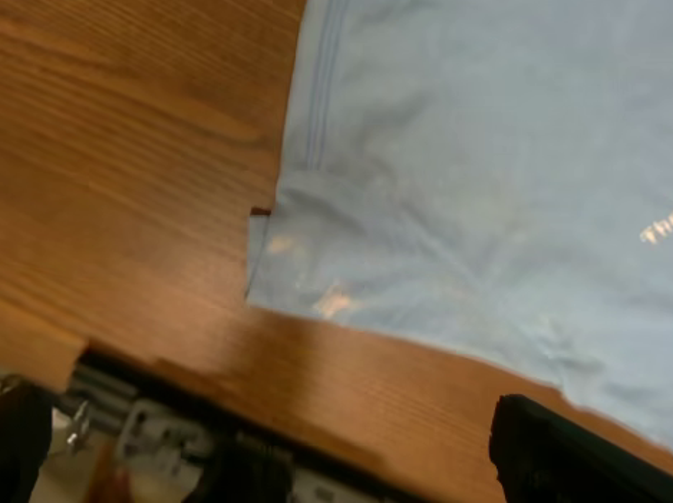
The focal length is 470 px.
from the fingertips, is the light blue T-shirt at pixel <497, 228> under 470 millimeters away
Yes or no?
yes
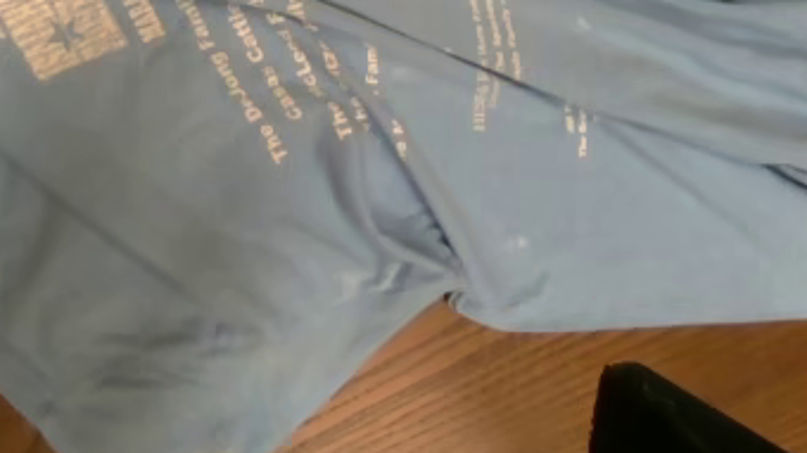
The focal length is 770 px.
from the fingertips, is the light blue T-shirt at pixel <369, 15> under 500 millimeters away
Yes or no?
yes
